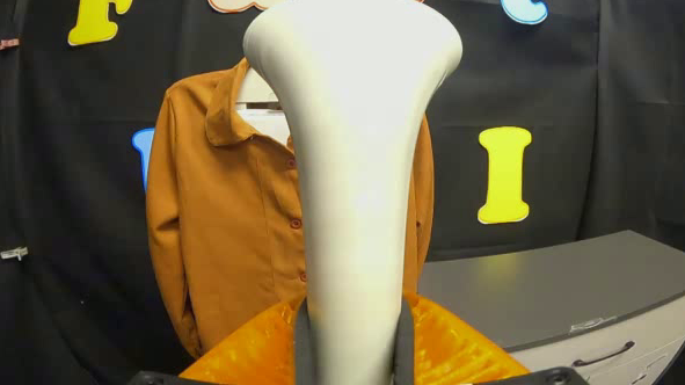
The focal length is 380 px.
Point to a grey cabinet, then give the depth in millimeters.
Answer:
(592, 290), 468 millimeters

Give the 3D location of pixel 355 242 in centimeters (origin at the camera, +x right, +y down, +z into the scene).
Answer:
(0.4, 1.8, 11.5)

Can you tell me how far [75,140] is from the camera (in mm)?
855

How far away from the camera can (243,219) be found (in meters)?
0.535

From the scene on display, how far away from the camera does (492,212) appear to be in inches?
39.10

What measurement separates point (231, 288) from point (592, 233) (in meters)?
1.033

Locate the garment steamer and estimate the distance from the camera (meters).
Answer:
(352, 162), 0.114 meters

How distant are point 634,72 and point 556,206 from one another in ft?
1.711

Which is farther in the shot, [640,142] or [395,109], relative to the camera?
[640,142]

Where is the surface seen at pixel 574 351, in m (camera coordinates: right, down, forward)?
(0.294, 0.258, 0.390)

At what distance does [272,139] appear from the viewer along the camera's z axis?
50.6 centimetres

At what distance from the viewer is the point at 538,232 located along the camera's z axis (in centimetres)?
101.8

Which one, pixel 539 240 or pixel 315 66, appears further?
pixel 539 240

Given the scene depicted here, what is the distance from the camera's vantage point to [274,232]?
0.542 meters

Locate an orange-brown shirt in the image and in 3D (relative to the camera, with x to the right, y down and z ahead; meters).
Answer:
(221, 209), at (-0.173, 0.032, 0.529)

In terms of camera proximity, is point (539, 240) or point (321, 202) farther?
point (539, 240)

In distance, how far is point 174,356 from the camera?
3.234ft

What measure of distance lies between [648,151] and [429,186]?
2.520 ft

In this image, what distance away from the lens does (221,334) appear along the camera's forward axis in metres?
0.546

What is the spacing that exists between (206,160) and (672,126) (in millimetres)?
1094
